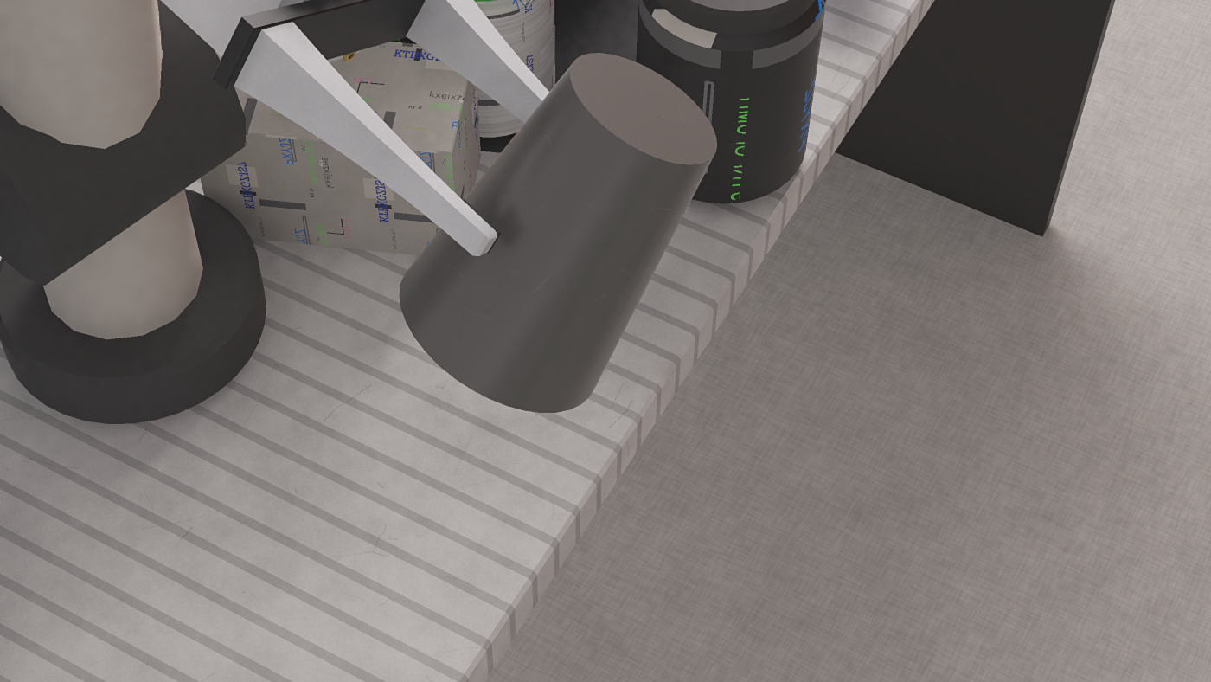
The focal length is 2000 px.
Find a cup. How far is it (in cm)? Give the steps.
Location: (563, 237)
Opposite edges: (460, 381), (687, 95)
Size in pixels = √((687 - 460)² + (381 - 95)²) = 365 px
True size ≈ 10.8 cm
Distance from the camera = focal length · true size / size in pixels = 2000 · 10.8 / 365 = 59.2 cm
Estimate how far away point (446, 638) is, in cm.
87.0
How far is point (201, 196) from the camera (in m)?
0.975
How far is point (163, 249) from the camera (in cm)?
89.4
